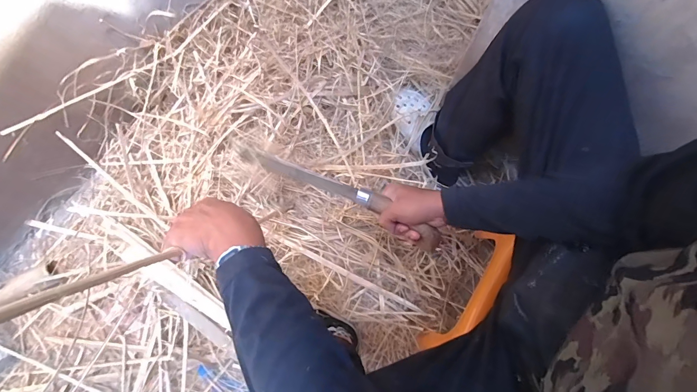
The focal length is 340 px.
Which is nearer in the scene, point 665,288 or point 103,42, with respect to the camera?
point 665,288

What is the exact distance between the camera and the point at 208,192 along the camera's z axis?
2.489ft

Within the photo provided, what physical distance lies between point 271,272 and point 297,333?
63 mm

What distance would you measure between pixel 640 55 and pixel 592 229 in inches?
9.27

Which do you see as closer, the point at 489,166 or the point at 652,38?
the point at 652,38

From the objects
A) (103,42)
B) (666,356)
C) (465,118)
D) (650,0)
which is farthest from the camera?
(103,42)

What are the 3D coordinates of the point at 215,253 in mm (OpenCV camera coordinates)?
(-130, 56, 337)

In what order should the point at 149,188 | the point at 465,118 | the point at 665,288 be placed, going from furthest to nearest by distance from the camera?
1. the point at 149,188
2. the point at 465,118
3. the point at 665,288

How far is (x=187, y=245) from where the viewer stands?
371mm

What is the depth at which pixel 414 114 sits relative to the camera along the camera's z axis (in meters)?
0.780

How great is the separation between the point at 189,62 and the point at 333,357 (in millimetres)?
742

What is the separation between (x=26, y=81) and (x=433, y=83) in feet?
2.643

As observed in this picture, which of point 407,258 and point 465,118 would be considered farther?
point 407,258

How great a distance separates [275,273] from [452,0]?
0.869m

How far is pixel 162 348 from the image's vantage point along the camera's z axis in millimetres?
717

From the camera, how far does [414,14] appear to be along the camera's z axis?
2.908ft

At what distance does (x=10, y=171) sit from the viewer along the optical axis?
0.702 m

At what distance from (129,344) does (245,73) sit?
0.659m

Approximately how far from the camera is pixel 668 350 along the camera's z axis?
249 millimetres

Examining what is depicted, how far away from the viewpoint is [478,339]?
0.429 metres

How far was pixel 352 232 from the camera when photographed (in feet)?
2.444

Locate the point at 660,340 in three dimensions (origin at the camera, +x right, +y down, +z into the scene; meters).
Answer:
(0.232, 0.107, 0.257)

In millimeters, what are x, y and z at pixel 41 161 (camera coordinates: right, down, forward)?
(-652, -73, 732)
